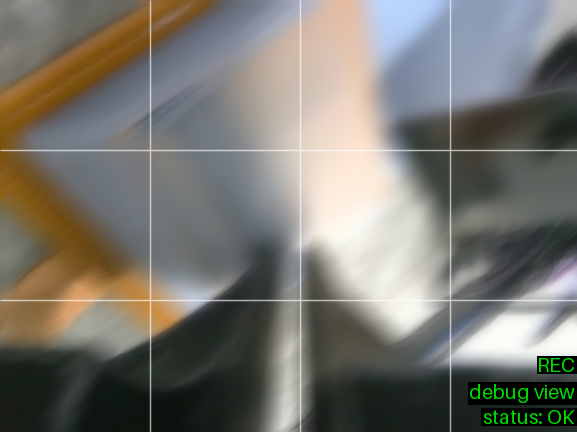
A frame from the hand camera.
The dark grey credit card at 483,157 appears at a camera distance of 16 cm.
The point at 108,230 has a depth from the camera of 11 cm.
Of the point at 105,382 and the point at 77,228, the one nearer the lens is the point at 105,382.
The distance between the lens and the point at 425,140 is 15 cm.
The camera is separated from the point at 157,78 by 9 cm.
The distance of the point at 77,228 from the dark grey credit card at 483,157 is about 11 cm.
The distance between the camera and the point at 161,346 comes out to 8 cm.
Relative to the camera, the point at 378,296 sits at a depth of 28 cm.
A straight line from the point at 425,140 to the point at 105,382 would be 13 cm long.
